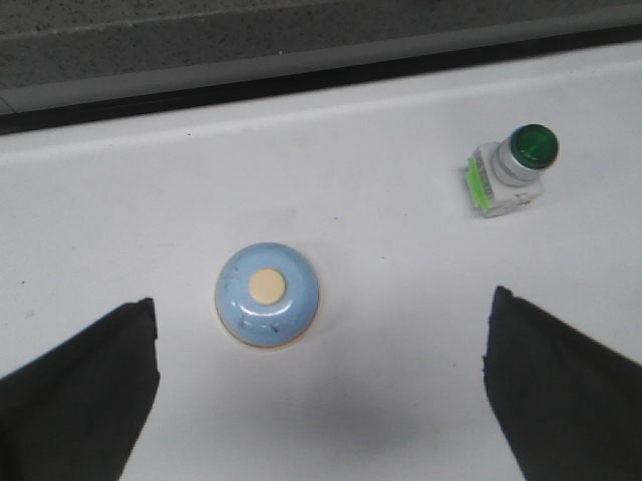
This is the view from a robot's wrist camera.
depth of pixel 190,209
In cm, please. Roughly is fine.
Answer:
About 31 centimeters from the camera.
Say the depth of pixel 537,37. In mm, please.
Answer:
Its depth is about 365 millimeters.
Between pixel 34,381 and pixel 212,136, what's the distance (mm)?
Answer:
Looks like 271 millimeters.
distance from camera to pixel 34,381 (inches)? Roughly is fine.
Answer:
The depth is 3 inches.
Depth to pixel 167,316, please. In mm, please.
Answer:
Estimated at 293 millimeters.
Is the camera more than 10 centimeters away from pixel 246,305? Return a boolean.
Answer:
true
